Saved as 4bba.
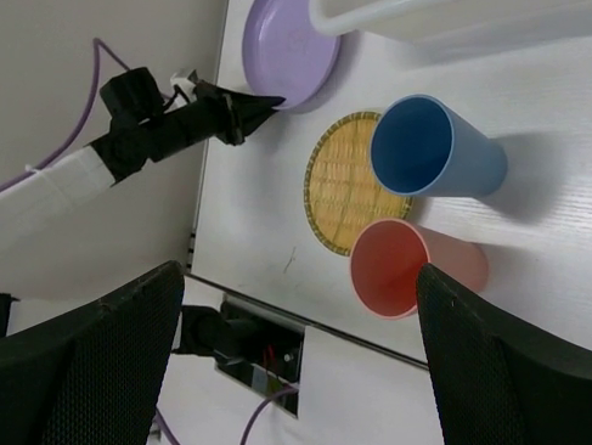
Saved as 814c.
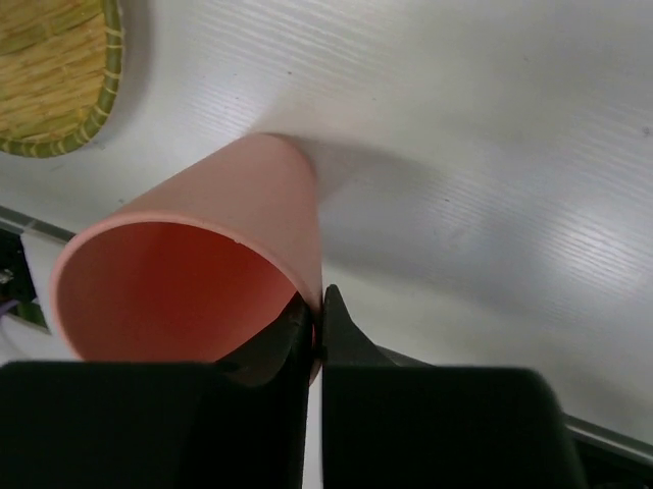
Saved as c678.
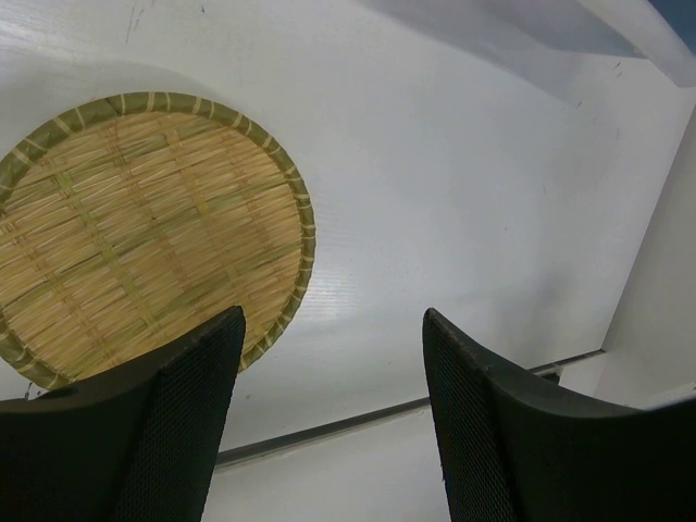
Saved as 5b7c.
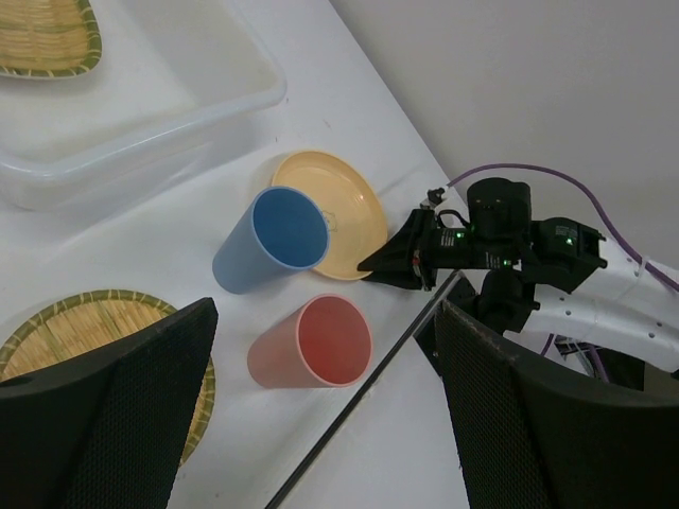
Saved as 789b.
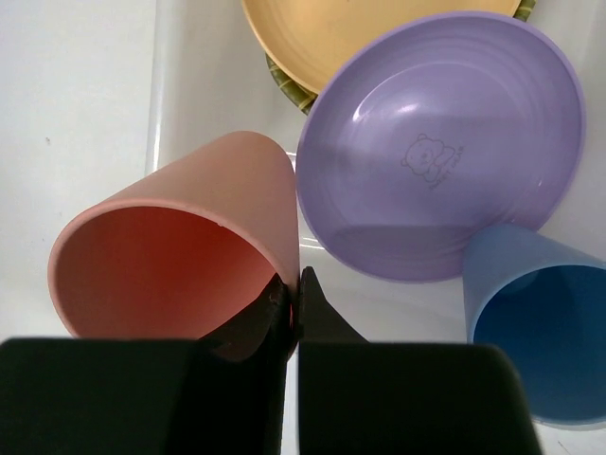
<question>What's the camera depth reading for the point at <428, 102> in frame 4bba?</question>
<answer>39.4 cm</answer>
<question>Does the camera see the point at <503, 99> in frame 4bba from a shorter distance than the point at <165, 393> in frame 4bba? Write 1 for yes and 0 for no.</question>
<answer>1</answer>
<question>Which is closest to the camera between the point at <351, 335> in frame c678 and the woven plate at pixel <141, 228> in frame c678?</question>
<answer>The woven plate at pixel <141, 228> in frame c678</answer>
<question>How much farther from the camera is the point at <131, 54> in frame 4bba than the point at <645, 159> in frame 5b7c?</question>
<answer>16.3 cm</answer>
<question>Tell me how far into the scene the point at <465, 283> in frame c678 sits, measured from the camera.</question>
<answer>44.2 cm</answer>
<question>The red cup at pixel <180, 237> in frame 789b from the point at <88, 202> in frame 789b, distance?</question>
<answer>28.2 cm</answer>
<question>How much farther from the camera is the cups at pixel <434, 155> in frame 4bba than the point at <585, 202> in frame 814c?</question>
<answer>24.3 cm</answer>
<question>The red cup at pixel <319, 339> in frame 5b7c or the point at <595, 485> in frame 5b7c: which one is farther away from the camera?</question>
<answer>The red cup at pixel <319, 339> in frame 5b7c</answer>
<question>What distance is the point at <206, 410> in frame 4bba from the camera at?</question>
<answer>81.9 cm</answer>
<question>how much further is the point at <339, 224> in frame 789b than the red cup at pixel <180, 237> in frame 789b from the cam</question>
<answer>10.0 cm</answer>
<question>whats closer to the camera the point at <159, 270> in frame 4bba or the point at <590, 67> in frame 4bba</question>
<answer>The point at <159, 270> in frame 4bba</answer>
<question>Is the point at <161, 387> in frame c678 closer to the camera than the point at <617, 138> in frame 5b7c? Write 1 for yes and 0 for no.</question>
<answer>1</answer>
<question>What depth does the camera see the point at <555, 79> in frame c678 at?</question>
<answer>42.2 cm</answer>
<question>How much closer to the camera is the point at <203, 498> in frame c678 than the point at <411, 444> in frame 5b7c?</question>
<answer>43.7 cm</answer>
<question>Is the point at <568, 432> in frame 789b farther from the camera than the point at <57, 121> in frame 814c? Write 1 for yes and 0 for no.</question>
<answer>1</answer>
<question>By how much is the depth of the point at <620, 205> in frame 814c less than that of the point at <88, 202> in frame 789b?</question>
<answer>19.9 cm</answer>
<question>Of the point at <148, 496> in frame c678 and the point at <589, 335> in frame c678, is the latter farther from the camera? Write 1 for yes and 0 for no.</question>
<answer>1</answer>
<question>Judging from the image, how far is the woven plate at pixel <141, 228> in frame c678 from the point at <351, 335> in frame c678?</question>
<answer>19.6 cm</answer>
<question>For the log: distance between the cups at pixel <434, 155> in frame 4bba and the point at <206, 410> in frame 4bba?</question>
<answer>60.0 cm</answer>
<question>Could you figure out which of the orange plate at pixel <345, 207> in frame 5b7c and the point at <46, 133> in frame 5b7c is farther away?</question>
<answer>The orange plate at pixel <345, 207> in frame 5b7c</answer>
